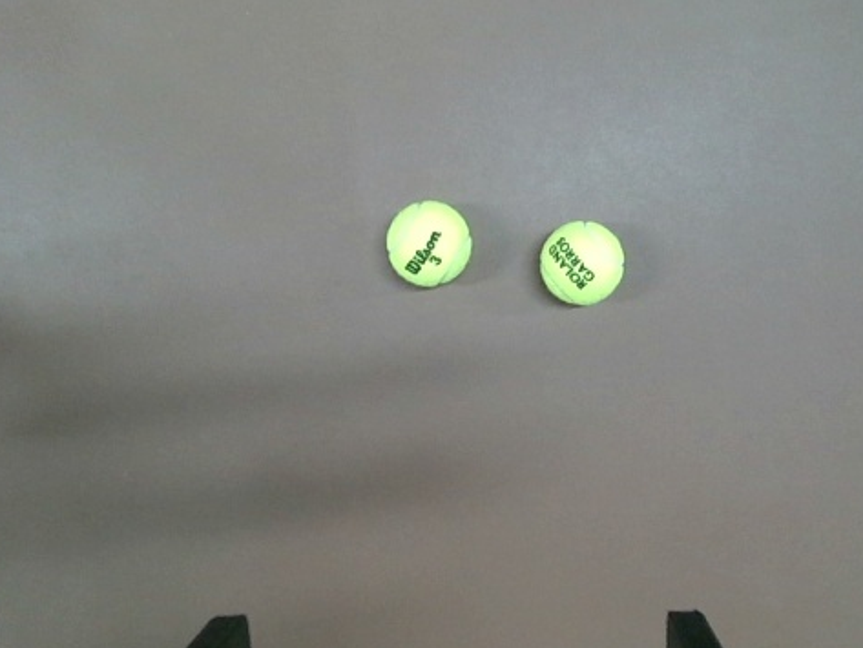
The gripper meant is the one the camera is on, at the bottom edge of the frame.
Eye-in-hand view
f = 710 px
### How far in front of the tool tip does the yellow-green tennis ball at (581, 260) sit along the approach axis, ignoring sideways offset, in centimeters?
Approx. 40.2 centimeters.

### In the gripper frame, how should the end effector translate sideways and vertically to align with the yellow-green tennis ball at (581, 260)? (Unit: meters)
Right 0.073 meters, then up 0.098 meters.

